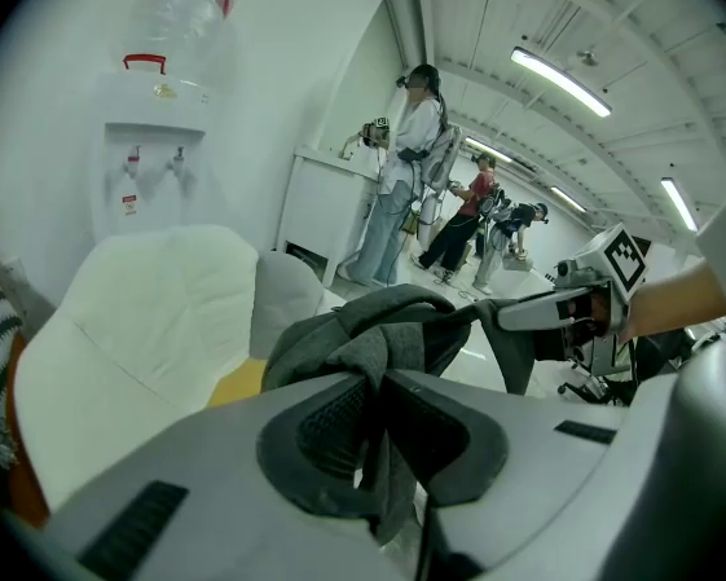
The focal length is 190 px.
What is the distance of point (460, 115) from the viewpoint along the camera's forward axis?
2896 millimetres

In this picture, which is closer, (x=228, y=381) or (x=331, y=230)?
(x=228, y=381)

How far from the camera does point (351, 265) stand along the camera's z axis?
60.51 inches

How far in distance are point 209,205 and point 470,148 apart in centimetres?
504.6

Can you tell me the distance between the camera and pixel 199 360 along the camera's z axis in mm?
371

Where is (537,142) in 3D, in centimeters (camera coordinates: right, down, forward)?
(334.4, -278.5, 230.8)

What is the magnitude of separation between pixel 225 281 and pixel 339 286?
1.013 m

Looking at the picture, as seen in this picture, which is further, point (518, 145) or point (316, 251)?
point (518, 145)

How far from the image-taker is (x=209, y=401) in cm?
37.6

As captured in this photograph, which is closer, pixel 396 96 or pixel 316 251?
pixel 316 251

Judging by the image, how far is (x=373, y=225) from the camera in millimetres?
1330

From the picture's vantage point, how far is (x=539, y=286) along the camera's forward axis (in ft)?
6.324

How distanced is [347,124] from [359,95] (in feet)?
1.116

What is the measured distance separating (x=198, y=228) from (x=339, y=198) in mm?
849

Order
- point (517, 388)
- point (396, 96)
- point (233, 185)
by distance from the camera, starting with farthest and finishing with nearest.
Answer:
point (396, 96), point (233, 185), point (517, 388)

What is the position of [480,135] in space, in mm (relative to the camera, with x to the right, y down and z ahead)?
(2482, -3272, 2986)

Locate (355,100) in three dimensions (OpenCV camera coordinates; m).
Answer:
(-0.101, -1.825, 1.392)

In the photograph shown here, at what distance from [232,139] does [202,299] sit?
75.3cm

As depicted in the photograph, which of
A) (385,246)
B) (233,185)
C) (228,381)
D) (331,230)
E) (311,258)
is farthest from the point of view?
(311,258)

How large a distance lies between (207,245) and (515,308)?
0.581 metres

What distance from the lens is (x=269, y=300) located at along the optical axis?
55.7cm

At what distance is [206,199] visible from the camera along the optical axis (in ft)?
2.256

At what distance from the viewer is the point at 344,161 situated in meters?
0.965
